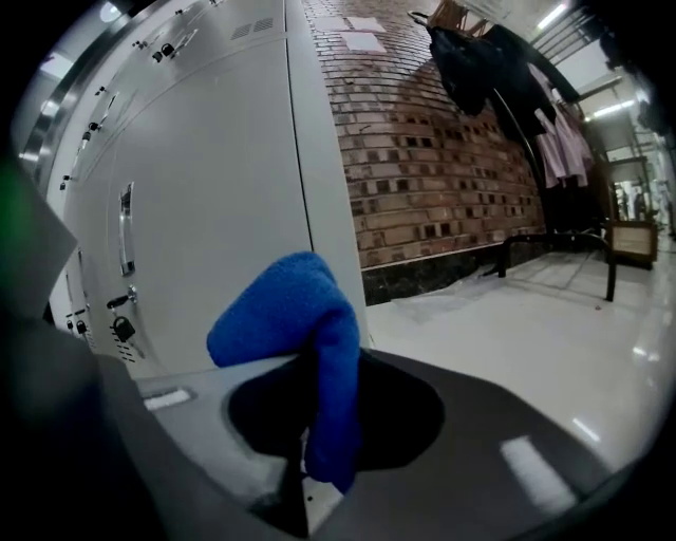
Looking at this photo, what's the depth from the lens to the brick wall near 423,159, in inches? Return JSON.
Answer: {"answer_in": 20.5}
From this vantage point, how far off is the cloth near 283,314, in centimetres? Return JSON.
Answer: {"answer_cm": 8.5}
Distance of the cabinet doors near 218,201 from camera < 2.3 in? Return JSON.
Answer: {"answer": false}
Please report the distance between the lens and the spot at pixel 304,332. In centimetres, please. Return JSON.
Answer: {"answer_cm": 8.6}
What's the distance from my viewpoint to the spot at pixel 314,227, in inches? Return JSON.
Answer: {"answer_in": 4.2}
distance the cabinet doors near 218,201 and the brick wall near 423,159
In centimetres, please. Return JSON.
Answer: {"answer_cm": 71.6}
